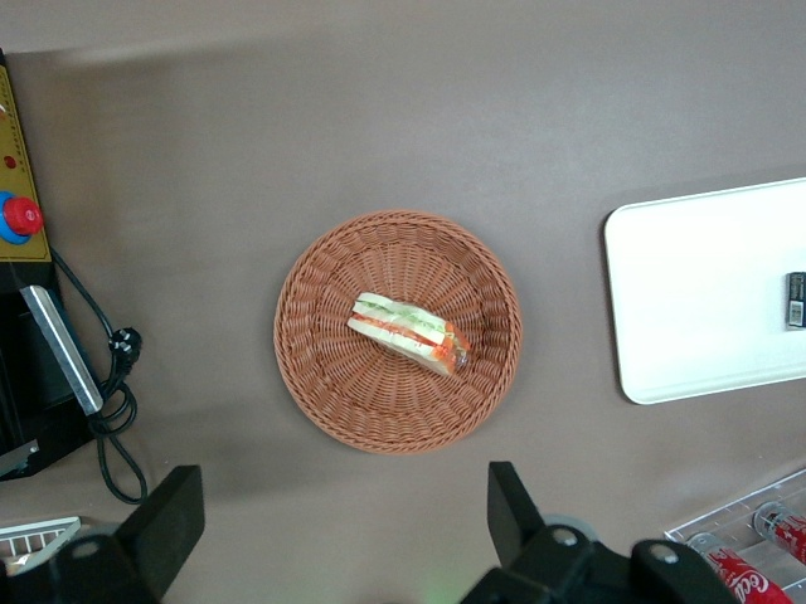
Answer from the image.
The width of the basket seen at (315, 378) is 295 millimetres.
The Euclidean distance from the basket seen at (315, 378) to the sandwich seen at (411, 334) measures 160 millimetres.
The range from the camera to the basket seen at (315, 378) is 609 millimetres.
